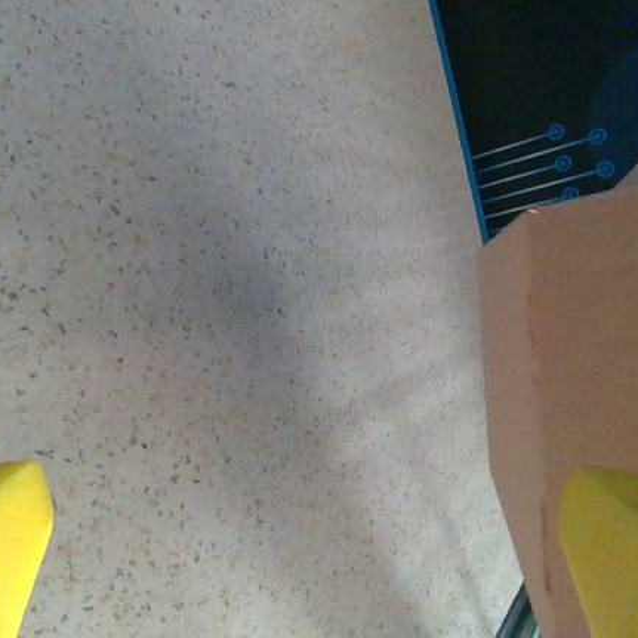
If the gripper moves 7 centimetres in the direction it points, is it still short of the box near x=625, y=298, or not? no
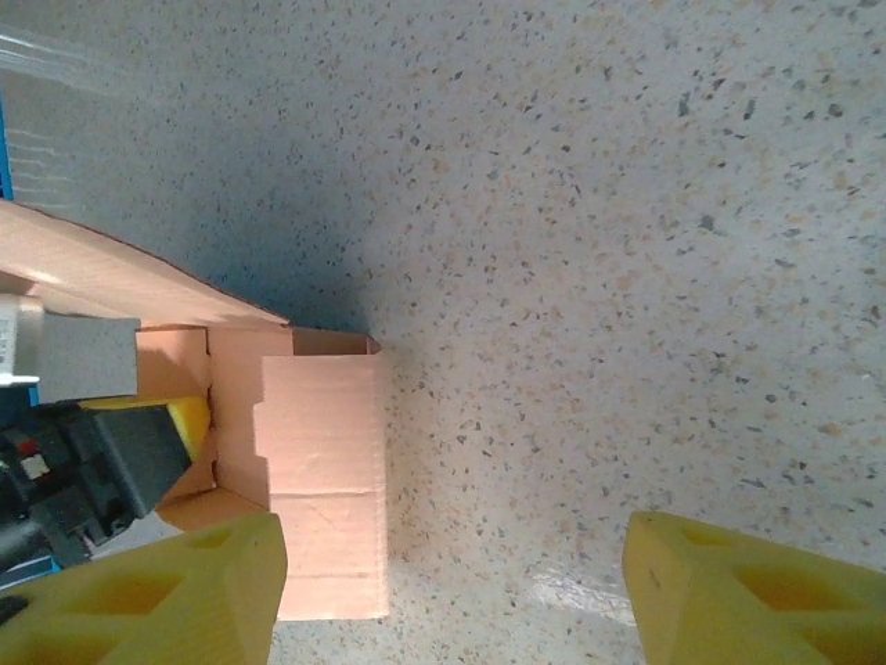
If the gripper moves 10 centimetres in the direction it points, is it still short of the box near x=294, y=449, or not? no
